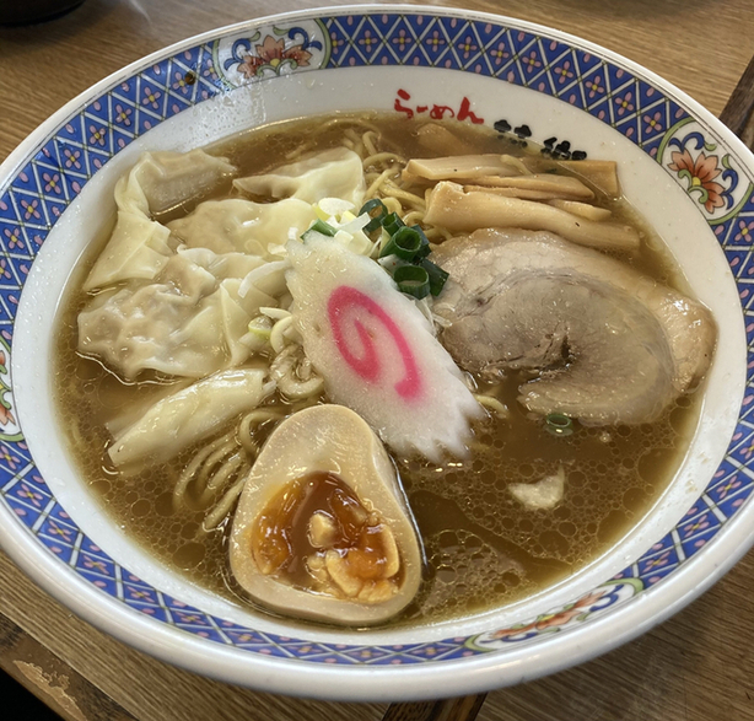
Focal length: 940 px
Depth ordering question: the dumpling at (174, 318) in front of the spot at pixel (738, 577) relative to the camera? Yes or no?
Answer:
no
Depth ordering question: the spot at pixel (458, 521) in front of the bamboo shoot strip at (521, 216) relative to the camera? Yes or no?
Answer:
yes
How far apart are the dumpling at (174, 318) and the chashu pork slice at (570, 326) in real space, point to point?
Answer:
approx 11.4 cm
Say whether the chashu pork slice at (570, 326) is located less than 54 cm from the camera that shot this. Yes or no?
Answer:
yes
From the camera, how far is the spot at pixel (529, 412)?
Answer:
That's 25.6 cm.
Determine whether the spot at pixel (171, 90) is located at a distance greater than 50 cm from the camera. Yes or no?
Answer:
no
